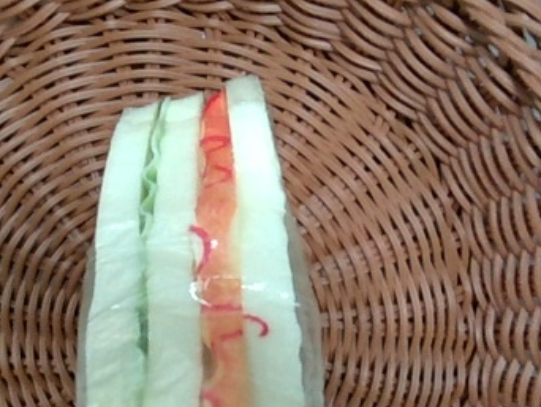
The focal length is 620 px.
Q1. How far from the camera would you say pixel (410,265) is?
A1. 21.6 cm

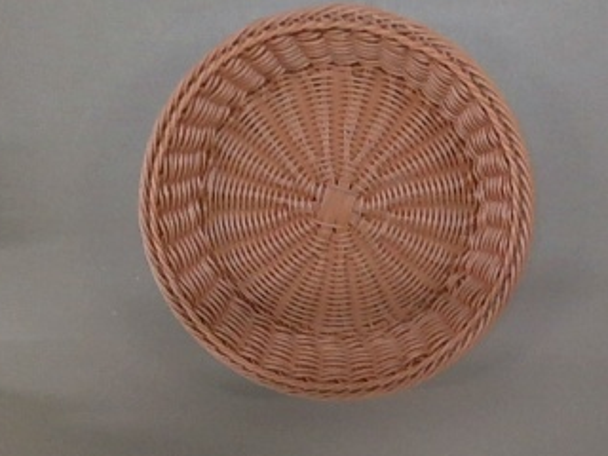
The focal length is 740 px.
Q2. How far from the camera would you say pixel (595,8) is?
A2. 56.7 cm

